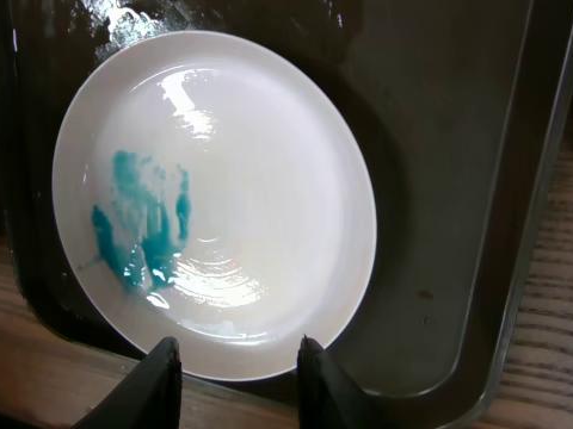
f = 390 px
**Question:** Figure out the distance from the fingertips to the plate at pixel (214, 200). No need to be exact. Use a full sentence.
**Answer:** The straight-line distance between the gripper tips and the plate at pixel (214, 200) is 13 centimetres.

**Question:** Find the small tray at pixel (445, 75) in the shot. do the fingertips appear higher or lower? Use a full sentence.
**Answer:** The fingertips are lower in the shot.

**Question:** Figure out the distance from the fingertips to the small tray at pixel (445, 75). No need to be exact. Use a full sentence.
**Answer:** The straight-line distance between the gripper tips and the small tray at pixel (445, 75) is 14 centimetres.

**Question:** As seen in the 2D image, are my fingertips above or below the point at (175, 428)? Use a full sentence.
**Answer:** The fingertips appear above the point at (175, 428) in the 2D image.

